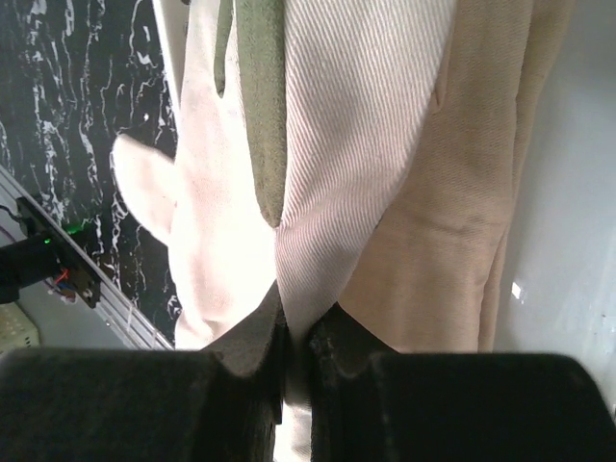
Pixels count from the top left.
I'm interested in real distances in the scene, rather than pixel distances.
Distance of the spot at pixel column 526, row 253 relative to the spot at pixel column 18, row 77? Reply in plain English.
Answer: Around 55.4 cm.
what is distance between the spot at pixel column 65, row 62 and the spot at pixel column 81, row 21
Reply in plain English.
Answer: 5.6 cm or so.
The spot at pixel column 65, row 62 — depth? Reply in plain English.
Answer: The depth is 37.3 cm.
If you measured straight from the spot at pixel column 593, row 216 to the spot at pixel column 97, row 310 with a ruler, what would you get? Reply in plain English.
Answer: I get 60.0 cm.
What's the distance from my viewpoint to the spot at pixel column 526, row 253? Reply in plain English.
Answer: Estimated at 19.0 cm.
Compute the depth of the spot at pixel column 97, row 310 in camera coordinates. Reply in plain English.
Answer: 55.6 cm or so.
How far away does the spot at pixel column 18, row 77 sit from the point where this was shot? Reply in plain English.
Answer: Approximately 44.1 cm.
